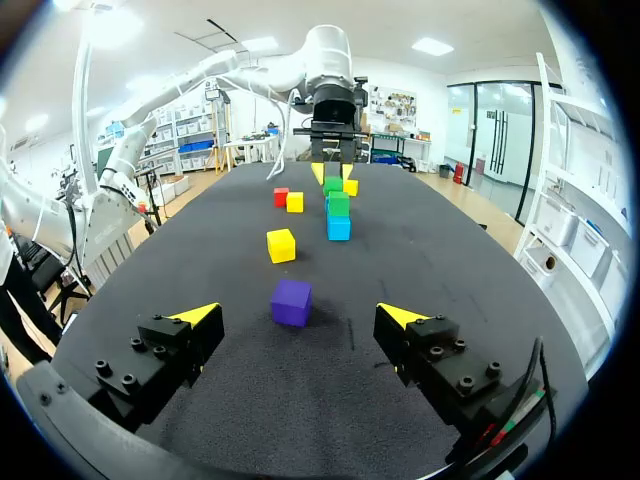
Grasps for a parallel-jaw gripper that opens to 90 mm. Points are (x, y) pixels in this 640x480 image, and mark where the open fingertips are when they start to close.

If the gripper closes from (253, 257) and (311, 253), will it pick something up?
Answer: Yes

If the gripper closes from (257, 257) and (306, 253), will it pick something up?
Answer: Yes

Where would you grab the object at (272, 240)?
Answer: [[261, 254], [300, 248]]

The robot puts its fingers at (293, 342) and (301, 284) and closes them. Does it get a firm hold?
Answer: Yes

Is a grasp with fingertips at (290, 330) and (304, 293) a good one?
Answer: Yes

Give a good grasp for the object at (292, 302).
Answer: [[267, 304], [320, 314]]

